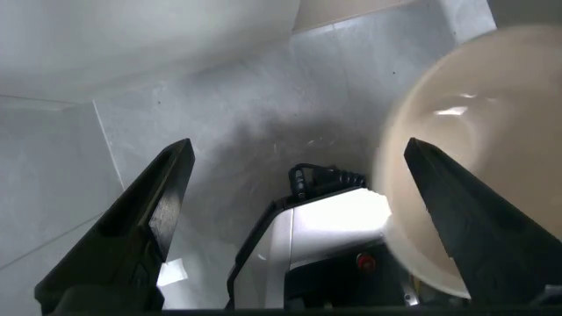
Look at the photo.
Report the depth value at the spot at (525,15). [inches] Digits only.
18

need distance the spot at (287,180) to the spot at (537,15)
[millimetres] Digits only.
514

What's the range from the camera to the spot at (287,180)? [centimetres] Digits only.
65

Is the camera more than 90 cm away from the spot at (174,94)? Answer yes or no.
No.

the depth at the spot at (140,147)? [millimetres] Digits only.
608

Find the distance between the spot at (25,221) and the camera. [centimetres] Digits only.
38

